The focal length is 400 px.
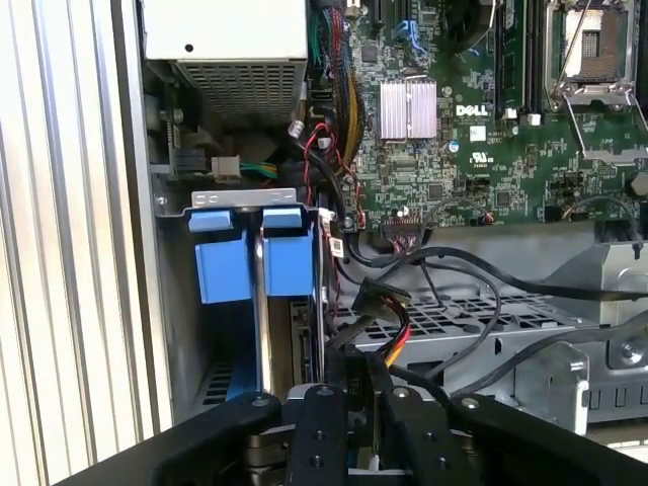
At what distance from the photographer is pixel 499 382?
0.256 meters

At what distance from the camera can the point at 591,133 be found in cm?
32.9

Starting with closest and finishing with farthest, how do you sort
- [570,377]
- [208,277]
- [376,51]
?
[208,277], [570,377], [376,51]

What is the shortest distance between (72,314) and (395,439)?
31.6cm

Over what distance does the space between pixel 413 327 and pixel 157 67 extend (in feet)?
0.704

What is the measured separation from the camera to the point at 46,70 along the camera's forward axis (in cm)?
29.5

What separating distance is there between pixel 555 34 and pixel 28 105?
0.410 meters

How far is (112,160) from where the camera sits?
12.16 inches

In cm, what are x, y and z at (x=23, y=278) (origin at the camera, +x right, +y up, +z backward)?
(-23.8, -2.5, -31.2)

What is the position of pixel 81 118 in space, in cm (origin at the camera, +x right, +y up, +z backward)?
(-18.6, 9.8, -30.2)

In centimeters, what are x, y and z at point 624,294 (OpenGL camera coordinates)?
(19.0, -2.9, -25.2)

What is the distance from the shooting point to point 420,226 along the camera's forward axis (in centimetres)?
31.8

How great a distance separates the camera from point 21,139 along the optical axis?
29.9 centimetres

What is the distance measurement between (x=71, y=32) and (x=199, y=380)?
0.271 metres

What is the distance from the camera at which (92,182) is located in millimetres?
309

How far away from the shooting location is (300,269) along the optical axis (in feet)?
0.581

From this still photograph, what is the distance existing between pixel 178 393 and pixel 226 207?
3.78 inches

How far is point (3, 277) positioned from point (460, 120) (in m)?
0.380

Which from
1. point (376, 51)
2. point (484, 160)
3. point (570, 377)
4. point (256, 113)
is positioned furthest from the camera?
point (484, 160)

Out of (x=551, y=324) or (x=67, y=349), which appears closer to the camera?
(x=551, y=324)

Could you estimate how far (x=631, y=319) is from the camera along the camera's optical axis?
0.256 metres

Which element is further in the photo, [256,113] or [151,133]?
[256,113]

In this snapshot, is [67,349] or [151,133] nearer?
[151,133]
